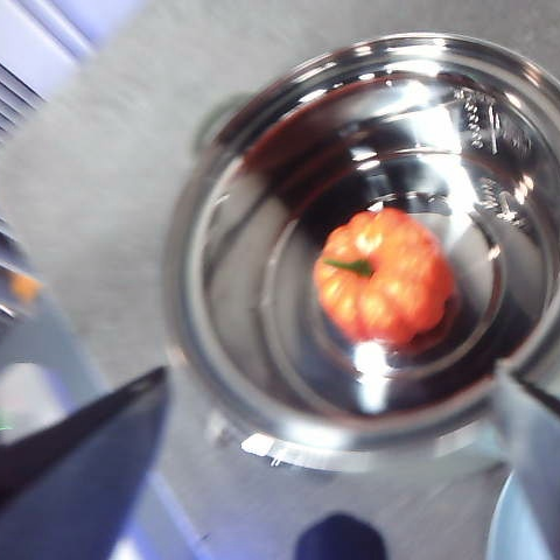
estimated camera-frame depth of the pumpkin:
0.289 m
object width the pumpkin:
0.075 m
